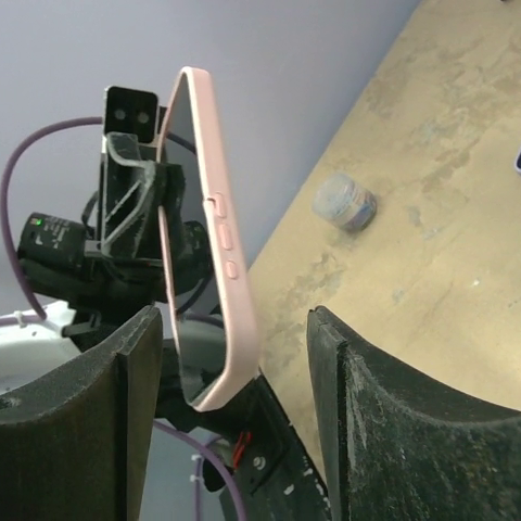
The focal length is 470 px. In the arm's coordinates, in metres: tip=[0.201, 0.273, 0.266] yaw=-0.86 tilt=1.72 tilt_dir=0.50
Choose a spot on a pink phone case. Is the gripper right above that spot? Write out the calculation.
Pink phone case: at (239, 315)
Spot straight below the gripper: right of the picture
Gap right in the picture ≈ -0.004 m
Gap up in the picture ≈ 0.006 m
Picture right, in the arm's axes = (cos(yaw), sin(yaw)) = (cos(-0.86), sin(-0.86)) = (0.652, -0.758)
Picture up, in the arm's axes = (-sin(yaw), cos(yaw)) = (0.758, 0.652)
Move = gap right · picture right + gap up · picture up = -0.004 · (0.652, -0.758) + 0.006 · (0.758, 0.652) = (0.002, 0.007) m
Target = tip + move = (0.201, 0.273) + (0.002, 0.007) = (0.203, 0.280) m
Length of the move = √(0.002² + 0.007²) = 0.007 m
Lined up (within 0.02 m)? 0.007 < 0.02, so yes
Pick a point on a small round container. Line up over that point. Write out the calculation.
Small round container: at (344, 205)
Spot straight below the gripper: right of the picture
Gap right in the picture ≈ -0.065 m
Gap up in the picture ≈ 0.369 m
Picture right, in the arm's axes = (cos(yaw), sin(yaw)) = (cos(-0.86), sin(-0.86)) = (0.652, -0.758)
Picture up, in the arm's axes = (-sin(yaw), cos(yaw)) = (0.758, 0.652)
Move = gap right · picture right + gap up · picture up = -0.065 · (0.652, -0.758) + 0.369 · (0.758, 0.652) = (0.237, 0.290) m
Target = tip + move = (0.201, 0.273) + (0.237, 0.290) = (0.438, 0.563) m
Length of the move = √(0.237² + 0.290²) = 0.375 m
Lined up to begin with (within 0.02 m)? 0.375 ≥ 0.02, so no
